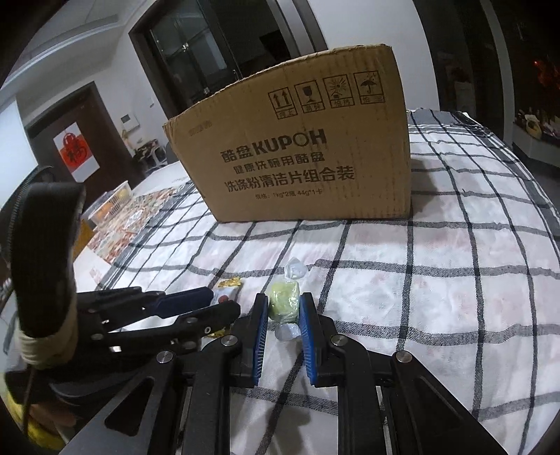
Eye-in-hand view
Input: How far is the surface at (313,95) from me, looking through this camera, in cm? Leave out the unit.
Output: 12.4
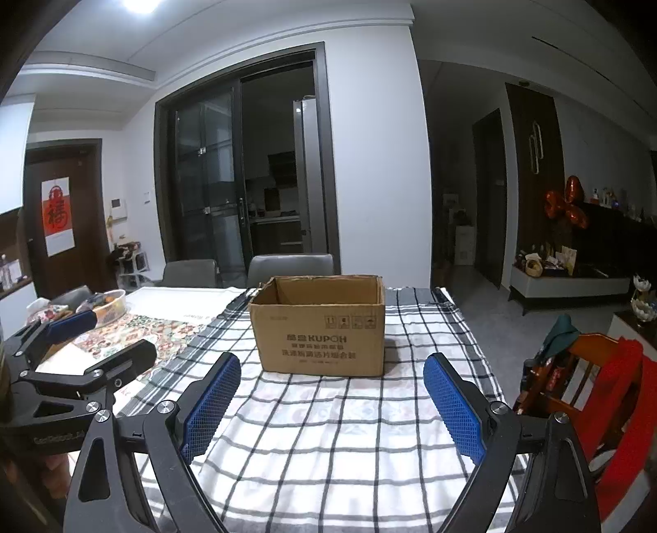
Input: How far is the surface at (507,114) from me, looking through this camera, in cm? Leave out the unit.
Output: 167.6
